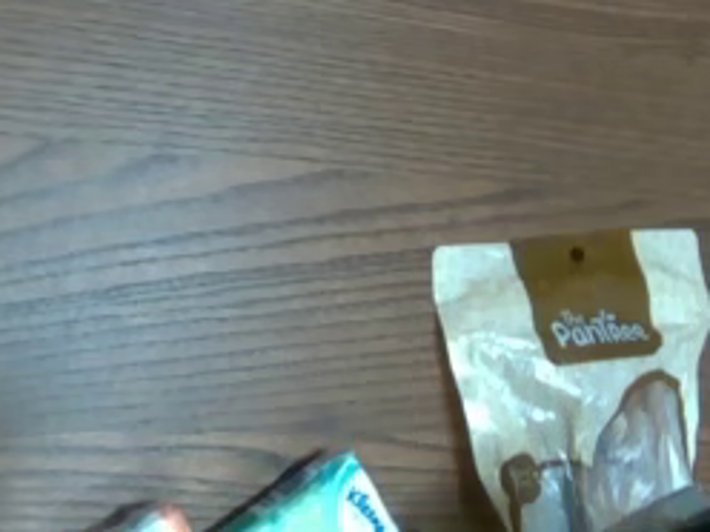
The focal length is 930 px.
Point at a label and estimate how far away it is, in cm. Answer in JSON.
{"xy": [582, 270], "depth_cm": 45.9}
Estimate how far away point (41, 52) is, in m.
0.39
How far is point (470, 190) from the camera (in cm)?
45.3
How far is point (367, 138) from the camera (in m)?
0.44
